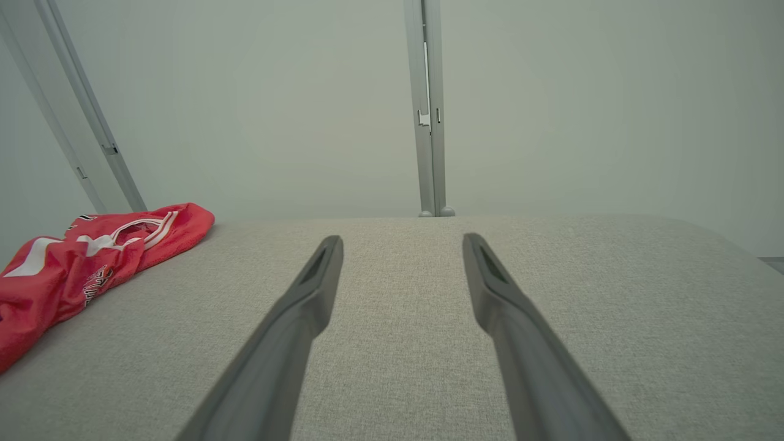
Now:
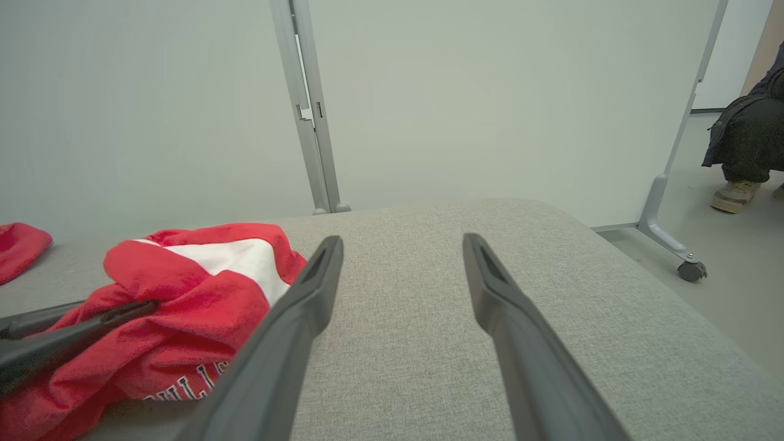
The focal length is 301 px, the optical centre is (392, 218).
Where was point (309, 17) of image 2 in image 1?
[438, 26]
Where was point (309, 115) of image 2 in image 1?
[427, 121]
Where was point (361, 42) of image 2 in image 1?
[488, 48]
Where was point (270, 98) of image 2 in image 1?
[393, 104]
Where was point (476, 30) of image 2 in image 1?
[617, 32]
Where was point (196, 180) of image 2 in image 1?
[319, 178]
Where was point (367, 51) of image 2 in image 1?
[493, 57]
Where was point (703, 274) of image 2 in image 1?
out of view
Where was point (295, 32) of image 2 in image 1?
[424, 40]
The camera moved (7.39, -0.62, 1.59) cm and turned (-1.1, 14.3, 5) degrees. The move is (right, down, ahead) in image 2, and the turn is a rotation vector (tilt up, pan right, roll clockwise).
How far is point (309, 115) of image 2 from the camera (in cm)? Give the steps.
In image 1: (427, 121)
Lens distortion: small
With the camera's turn undone = (427, 121) rotated by (1.1, -14.3, -5) degrees = (343, 115)
Shift in x = 343 - 309 = 34 px
Pixels from centre = 343 - 392 = -49 px
Depth = (focal length * move right - pixels from centre * move ahead) / shift = (301 * 7.39 - (-49) * 1.59) / 34 = (2224.39 - (-77.91)) / 34 = 2302.3 / 34 = 67.7 cm
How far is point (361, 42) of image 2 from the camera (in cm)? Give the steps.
In image 1: (488, 48)
Lens distortion: small
With the camera's turn undone = (488, 48) rotated by (1.1, -14.3, -5) degrees = (396, 43)
Shift in x = 396 - 361 = 35 px
Pixels from centre = 396 - 392 = 4 px
Depth = (focal length * move right - pixels from centre * move ahead) / shift = (301 * 7.39 - 4 * 1.59) / 35 = (2224.39 - 6.36) / 35 = 2218.03 / 35 = 63.4 cm
